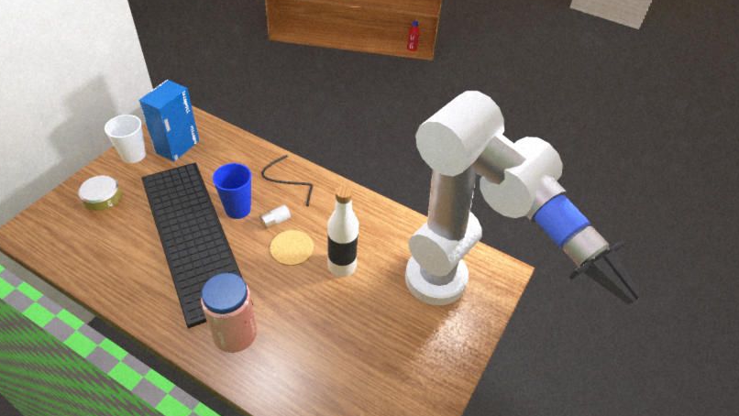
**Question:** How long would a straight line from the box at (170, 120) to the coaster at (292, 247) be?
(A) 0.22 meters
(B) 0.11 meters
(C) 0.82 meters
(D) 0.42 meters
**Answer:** D

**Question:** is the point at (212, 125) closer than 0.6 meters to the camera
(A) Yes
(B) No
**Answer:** B

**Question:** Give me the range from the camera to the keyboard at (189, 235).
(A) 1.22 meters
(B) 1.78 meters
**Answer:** A

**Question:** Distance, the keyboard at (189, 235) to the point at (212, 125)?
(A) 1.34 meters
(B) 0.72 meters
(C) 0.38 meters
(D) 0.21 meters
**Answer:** C

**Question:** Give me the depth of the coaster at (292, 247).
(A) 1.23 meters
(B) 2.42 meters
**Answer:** A

